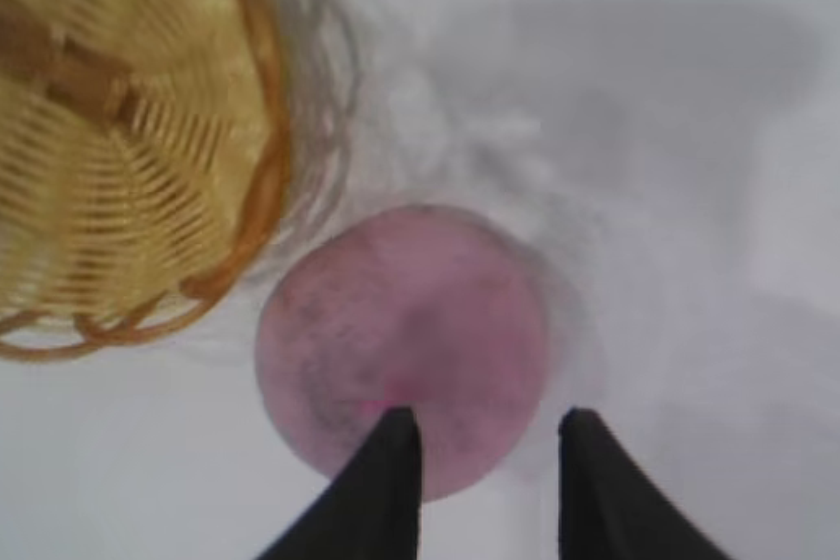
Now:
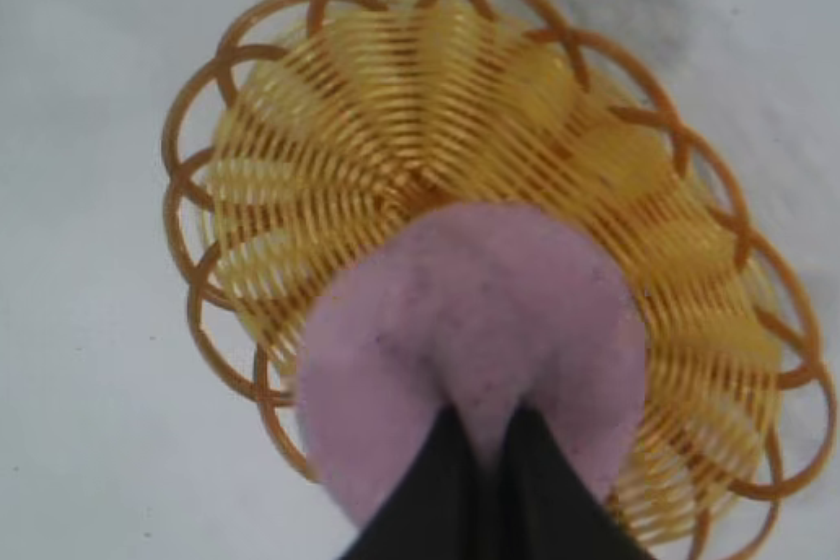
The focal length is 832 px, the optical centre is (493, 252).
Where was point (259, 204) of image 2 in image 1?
out of view
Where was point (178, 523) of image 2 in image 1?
out of view
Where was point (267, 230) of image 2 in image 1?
out of view
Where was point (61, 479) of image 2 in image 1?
out of view
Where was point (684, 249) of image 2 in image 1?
out of view
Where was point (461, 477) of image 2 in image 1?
on the gripper
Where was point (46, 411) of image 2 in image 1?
out of view
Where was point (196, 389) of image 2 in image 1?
out of view
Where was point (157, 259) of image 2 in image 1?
out of view
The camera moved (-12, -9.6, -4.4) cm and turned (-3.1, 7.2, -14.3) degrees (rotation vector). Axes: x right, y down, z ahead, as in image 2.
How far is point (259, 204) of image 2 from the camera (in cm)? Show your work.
Match in image 1: out of view, so can't triangulate
Depth by eye ~ 20.1 cm
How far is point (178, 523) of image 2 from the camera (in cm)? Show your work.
Match in image 1: out of view, so can't triangulate
Depth by eye ~ 24.4 cm
